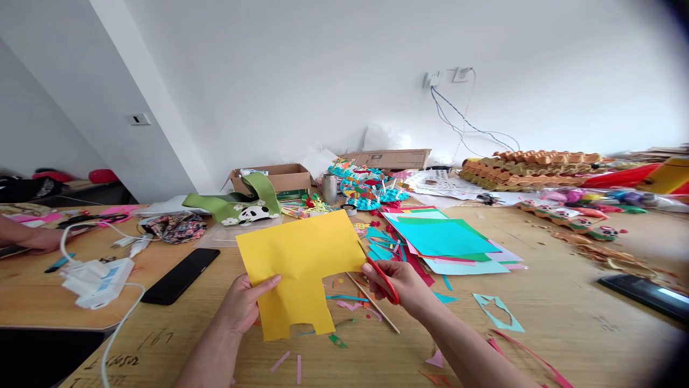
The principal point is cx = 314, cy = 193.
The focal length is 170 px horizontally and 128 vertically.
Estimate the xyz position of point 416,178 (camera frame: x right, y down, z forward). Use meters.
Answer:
(0.580, -0.110, 0.957)

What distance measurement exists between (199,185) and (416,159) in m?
1.436

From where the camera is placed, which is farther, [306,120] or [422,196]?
[306,120]

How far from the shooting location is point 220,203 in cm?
50.2

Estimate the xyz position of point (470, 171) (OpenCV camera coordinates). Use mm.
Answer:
(863, -160, 933)

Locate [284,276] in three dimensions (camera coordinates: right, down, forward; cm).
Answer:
(-5.2, 19.1, 29.2)

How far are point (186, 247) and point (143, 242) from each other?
0.136 m

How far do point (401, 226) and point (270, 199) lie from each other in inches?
17.50

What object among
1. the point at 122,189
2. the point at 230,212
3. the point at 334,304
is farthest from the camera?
the point at 122,189

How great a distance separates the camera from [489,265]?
392 millimetres

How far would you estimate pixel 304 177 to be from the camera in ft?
2.348

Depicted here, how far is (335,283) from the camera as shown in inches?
14.67

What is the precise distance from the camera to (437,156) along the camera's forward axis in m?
1.194

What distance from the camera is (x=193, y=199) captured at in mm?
493

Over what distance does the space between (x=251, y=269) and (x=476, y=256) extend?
1.725 ft

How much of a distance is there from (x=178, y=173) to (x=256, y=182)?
1.047 m

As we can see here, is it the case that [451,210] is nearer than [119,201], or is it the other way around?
[451,210]

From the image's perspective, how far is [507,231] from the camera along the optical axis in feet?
1.740

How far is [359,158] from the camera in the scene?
103.6 cm

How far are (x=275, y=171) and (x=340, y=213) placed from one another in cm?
67.4

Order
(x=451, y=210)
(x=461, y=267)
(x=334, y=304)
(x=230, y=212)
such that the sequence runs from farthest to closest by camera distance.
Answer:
(x=451, y=210) > (x=230, y=212) > (x=461, y=267) > (x=334, y=304)

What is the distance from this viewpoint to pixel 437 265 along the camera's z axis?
15.51 inches
